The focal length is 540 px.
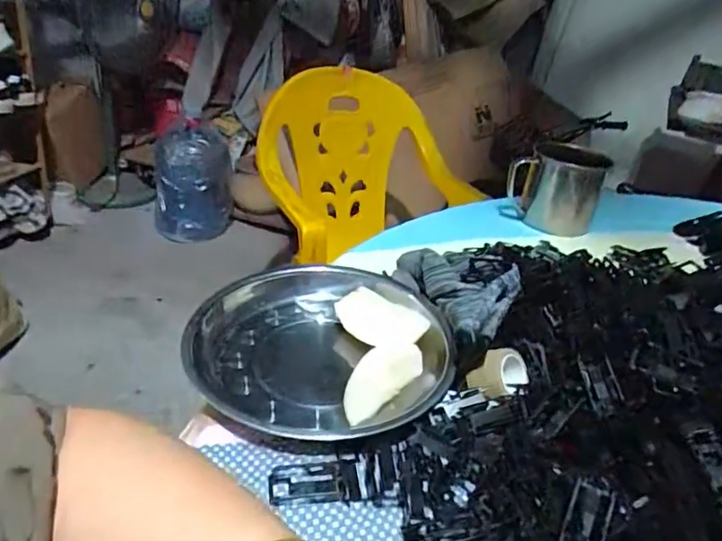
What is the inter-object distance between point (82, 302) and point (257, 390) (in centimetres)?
184.2

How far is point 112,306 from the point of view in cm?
192.5

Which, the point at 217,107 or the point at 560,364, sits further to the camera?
the point at 217,107

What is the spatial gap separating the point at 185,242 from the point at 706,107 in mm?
2095

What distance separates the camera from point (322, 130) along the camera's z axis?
1457mm

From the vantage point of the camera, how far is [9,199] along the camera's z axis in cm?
206.1

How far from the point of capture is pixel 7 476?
22.1 centimetres

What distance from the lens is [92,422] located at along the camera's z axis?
0.882ft

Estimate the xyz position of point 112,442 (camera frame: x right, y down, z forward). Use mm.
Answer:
(-118, 82, 258)

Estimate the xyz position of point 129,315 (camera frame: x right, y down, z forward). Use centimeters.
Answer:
(-81.6, 16.0, 191.2)

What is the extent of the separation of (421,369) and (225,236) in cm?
218.5

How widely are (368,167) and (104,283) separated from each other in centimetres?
107.0

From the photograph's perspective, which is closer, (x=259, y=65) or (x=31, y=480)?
(x=31, y=480)

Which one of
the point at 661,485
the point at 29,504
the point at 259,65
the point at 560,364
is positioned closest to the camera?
the point at 29,504

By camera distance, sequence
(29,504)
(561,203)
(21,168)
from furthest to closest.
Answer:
(21,168)
(561,203)
(29,504)

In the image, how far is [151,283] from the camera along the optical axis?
192.5 cm

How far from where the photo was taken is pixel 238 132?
2.658 meters

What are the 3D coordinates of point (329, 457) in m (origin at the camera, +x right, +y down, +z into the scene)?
(-0.019, 0.111, 0.321)

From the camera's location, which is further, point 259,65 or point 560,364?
point 259,65

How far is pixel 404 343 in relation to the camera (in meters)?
0.389

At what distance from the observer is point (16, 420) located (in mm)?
238

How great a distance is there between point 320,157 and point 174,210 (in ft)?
3.463

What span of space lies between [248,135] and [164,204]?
0.649 m
